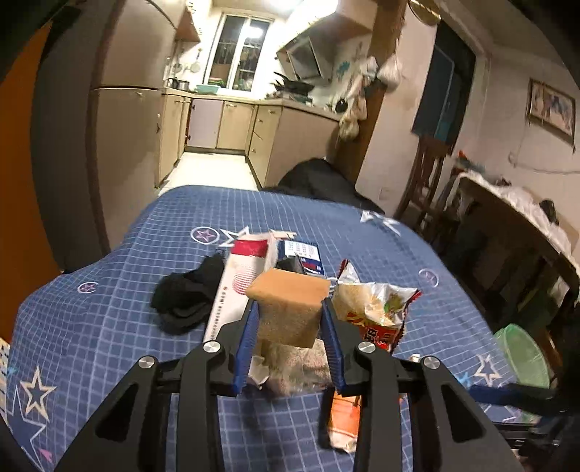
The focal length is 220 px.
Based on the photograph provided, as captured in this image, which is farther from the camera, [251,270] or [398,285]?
[398,285]

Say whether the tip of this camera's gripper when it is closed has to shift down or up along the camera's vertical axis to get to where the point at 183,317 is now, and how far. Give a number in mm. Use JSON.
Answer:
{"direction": "down", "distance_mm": 25}

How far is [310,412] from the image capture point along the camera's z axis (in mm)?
144

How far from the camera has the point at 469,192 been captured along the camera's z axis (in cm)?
79.2

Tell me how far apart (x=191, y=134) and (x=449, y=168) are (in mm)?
2991

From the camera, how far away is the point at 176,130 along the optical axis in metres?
1.643

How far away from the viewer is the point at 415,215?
1779mm

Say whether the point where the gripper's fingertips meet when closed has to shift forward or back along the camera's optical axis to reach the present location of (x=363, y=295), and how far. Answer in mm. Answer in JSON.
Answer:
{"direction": "forward", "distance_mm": 39}

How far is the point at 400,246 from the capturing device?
1.333 ft

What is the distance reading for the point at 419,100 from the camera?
1.182m

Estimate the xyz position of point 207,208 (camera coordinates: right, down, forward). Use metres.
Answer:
(-0.144, -0.067, 0.366)

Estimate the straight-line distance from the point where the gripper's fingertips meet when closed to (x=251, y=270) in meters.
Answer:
0.104

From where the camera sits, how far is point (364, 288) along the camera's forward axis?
17.3 centimetres

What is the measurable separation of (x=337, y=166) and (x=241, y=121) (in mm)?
1688

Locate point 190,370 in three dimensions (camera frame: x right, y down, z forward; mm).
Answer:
(-33, 41, 60)

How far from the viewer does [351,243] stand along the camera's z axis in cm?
37.9

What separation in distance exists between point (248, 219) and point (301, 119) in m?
1.331

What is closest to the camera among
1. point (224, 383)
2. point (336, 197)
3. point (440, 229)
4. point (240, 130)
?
point (224, 383)

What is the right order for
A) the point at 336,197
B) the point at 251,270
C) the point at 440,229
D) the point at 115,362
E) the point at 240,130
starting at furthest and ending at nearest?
the point at 240,130 → the point at 440,229 → the point at 336,197 → the point at 251,270 → the point at 115,362

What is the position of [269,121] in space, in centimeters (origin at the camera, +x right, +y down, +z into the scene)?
(-16.7, -103.3, 161.6)

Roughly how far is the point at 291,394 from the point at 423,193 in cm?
199.0

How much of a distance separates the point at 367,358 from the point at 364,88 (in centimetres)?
164.4

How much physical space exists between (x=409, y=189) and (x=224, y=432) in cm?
188.6

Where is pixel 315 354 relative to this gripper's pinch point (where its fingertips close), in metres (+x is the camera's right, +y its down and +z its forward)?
(0.019, 0.045, 0.022)

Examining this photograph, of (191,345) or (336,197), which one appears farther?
(336,197)

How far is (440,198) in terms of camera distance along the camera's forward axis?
1574mm

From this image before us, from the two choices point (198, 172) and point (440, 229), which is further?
point (198, 172)
